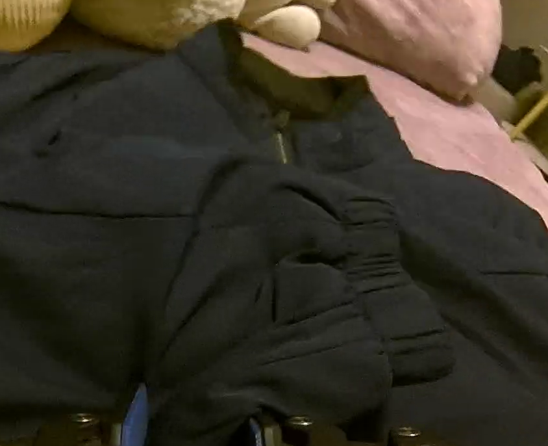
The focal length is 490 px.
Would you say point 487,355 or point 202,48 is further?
point 202,48

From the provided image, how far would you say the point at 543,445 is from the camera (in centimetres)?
20.7

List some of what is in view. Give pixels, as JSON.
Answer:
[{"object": "ribbed cuff", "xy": [388, 268]}]

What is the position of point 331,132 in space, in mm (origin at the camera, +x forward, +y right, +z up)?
(358, 44, 68)

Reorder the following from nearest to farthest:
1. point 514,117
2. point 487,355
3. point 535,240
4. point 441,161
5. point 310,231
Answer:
1. point 310,231
2. point 487,355
3. point 535,240
4. point 441,161
5. point 514,117

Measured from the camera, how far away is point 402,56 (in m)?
0.67

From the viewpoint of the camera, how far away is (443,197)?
1.170ft

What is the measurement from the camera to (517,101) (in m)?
2.03

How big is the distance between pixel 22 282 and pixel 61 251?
1.6 centimetres

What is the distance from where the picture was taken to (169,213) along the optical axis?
0.548ft

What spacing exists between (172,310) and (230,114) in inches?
6.99

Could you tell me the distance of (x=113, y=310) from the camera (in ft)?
0.47

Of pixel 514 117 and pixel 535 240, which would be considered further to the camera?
pixel 514 117

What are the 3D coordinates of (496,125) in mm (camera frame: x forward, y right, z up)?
(793, 400, 180)

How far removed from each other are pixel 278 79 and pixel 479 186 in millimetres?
193

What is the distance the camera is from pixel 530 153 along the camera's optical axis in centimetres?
187.3

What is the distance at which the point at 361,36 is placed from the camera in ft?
2.13

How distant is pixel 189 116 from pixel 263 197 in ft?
0.35
